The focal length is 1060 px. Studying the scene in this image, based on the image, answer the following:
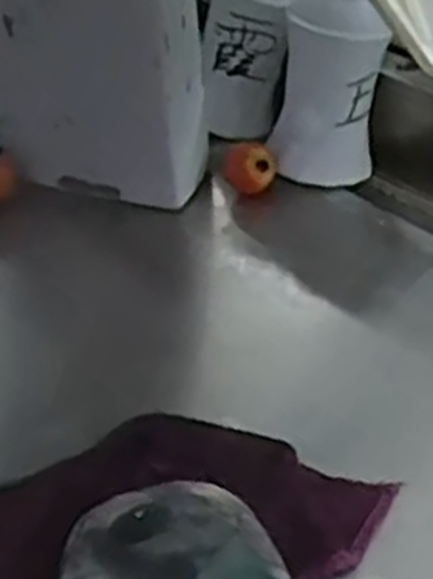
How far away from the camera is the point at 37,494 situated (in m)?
0.414

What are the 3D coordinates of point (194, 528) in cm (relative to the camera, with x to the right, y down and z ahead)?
(-0.8, 8.8, 39.0)

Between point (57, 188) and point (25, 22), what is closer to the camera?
point (25, 22)

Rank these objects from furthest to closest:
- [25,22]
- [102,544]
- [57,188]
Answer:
[57,188]
[25,22]
[102,544]

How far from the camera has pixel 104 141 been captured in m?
0.560

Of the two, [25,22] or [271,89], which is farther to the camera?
[271,89]

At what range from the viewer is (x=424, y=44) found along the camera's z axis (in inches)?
14.84

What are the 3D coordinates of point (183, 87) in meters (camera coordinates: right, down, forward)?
(-0.017, -0.101, 0.538)

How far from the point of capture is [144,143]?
543 millimetres

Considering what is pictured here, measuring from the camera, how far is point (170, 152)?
0.548 metres

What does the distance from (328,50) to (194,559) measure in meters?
0.284

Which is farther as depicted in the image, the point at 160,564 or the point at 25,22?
the point at 25,22

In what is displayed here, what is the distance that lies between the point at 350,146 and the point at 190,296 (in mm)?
120

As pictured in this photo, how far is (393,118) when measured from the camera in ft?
1.885

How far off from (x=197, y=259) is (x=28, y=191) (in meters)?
0.099

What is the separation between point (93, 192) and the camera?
58.8 cm

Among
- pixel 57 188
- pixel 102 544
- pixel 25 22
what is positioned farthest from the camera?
pixel 57 188

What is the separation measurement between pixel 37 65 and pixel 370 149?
18.0 centimetres

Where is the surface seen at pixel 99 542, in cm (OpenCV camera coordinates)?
(-4.2, 9.2, 38.3)

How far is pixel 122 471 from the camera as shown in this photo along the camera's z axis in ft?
1.338

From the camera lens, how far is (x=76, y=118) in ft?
1.837

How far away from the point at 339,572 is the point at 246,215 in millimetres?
238

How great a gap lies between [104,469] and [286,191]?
0.227 m
